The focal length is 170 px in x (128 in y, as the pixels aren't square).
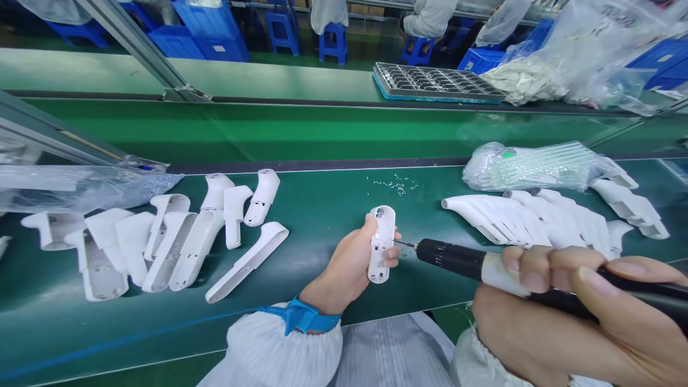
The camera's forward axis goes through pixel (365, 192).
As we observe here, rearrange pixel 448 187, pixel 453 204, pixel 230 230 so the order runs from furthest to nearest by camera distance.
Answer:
pixel 448 187, pixel 453 204, pixel 230 230

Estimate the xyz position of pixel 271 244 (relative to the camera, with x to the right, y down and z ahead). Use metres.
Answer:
(-0.151, 0.111, 0.269)

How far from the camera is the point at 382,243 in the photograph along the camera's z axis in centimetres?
25.4

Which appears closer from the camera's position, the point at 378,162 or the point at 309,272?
the point at 309,272

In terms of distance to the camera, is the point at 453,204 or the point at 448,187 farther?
the point at 448,187

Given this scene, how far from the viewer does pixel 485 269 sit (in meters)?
0.142

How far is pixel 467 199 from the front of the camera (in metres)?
0.345

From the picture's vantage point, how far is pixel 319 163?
38.6 centimetres

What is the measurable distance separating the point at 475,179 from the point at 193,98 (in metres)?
0.792

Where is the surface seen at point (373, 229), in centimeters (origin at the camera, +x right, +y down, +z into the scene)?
(1.1, 6.9, 23.4)

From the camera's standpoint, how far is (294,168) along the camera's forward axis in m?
0.378

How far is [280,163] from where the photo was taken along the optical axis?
37.0 cm

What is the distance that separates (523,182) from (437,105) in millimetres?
512

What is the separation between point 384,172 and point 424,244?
0.250 metres

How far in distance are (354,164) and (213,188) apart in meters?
0.279

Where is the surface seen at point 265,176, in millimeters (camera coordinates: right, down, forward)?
(-193, -39, 321)

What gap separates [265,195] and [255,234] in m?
0.091

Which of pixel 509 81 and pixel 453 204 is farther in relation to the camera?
pixel 509 81

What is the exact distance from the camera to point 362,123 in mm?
923

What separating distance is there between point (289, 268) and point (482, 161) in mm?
476

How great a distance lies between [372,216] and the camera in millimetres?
251

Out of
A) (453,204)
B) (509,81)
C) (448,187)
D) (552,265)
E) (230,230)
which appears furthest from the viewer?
(509,81)

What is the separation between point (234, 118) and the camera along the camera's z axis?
0.589 m
